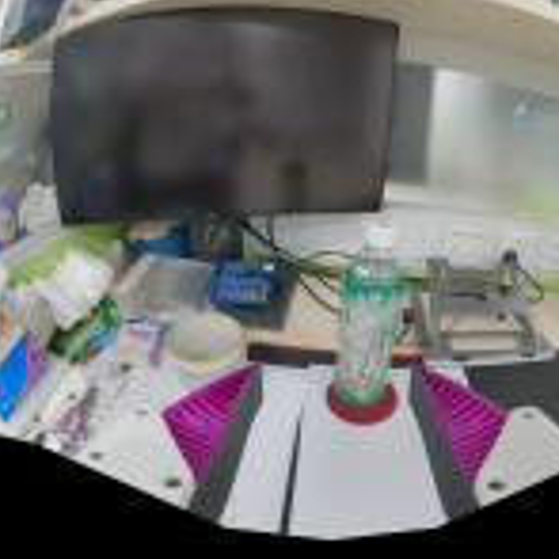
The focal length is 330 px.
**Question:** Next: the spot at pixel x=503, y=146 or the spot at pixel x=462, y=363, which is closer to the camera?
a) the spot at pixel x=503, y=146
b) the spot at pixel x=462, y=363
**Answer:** b

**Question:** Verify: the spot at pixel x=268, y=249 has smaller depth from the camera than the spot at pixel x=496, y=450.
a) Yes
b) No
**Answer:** b

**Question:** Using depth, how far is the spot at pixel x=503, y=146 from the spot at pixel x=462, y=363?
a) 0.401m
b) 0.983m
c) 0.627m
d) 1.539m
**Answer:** a

